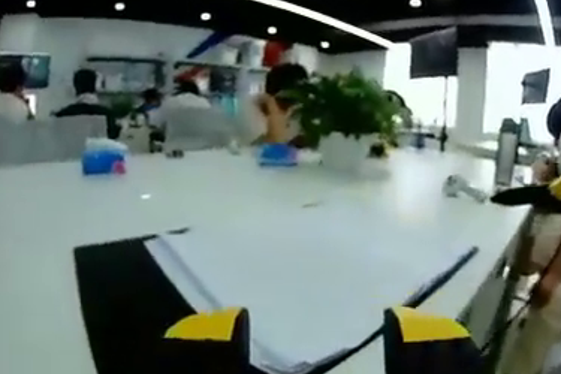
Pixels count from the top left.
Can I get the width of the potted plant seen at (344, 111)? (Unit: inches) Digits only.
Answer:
10.3
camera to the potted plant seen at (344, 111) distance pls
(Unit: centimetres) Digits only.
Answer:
86.0
